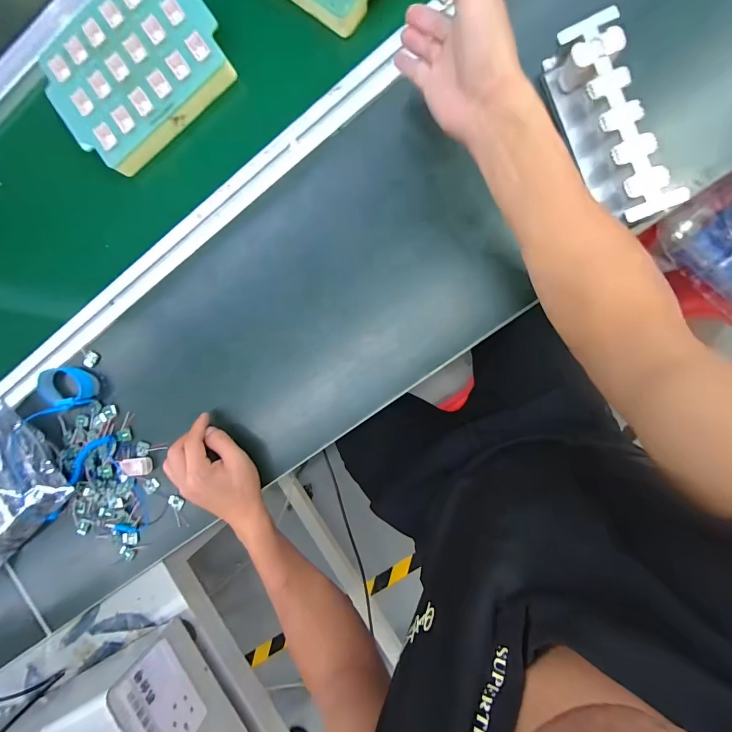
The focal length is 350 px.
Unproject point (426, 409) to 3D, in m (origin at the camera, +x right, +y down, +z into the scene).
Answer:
(0.095, 0.068, 0.546)

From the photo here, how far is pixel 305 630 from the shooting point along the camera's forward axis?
385 mm

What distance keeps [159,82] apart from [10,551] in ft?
2.177

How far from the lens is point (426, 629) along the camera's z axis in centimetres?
28.3

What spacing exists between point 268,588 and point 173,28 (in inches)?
26.60

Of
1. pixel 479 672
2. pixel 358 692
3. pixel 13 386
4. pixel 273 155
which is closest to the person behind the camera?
pixel 479 672

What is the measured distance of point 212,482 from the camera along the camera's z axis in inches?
15.14

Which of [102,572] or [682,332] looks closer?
[682,332]

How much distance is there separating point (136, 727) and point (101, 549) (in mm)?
213

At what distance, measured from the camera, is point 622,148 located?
32.7 cm

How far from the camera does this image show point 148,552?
473mm

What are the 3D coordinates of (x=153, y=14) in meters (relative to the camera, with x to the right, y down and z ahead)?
(-0.258, -0.427, 0.421)

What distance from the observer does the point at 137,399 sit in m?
0.481

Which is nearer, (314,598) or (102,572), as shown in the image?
(314,598)

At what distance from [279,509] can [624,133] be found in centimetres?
107.0

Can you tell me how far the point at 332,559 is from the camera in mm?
1063

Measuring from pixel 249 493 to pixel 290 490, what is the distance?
0.696 m

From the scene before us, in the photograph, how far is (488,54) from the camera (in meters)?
0.245

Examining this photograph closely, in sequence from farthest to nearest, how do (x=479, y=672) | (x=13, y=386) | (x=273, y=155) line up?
(x=13, y=386) > (x=273, y=155) > (x=479, y=672)

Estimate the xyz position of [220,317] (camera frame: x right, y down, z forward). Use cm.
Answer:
(-20.2, -6.8, 48.0)

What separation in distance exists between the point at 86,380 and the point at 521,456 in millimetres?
567

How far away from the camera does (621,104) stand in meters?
0.323
